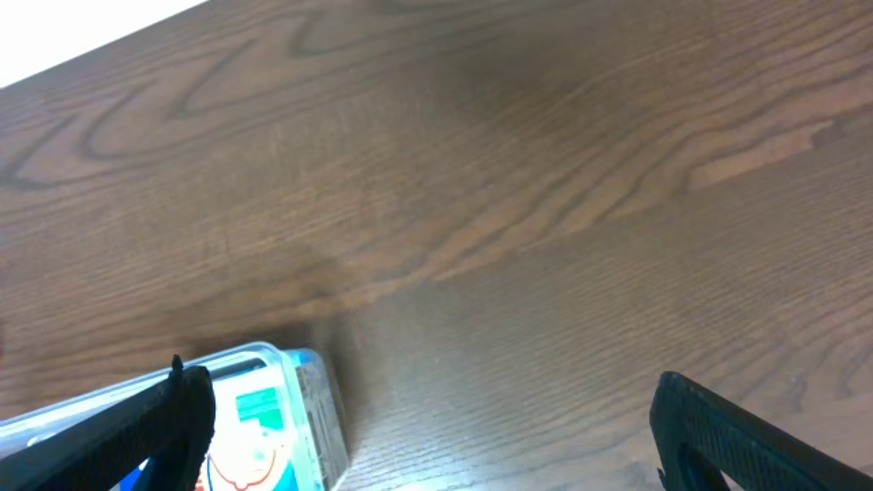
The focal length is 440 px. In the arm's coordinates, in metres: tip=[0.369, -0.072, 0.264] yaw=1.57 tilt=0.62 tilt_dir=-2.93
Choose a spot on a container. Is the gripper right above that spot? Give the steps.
Container: pixel (277, 448)
Going straight down, the gripper lands at: (483, 345)
Offset right in the picture ~ -0.150 m
Offset up in the picture ~ -0.075 m
Picture right, in the arm's axes = (cos(yaw), sin(yaw)) = (cos(1.57), sin(1.57)) = (0.001, 1.000)
Picture up, in the arm's axes = (-sin(yaw), cos(yaw)) = (-1.000, 0.001)
Move = offset right * picture right + offset up * picture up = -0.150 * (0.001, 1.000) + (-0.075) * (-1.000, 0.001) = (0.075, -0.150) m
New position = tip + move = (0.369, -0.072) + (0.075, -0.150) = (0.444, -0.222) m
Length of the move = sqrt(0.075**2 + (-0.150)**2) = 0.168 m
Lined up (within 0.02 m)? 0.168 >= 0.02, so no
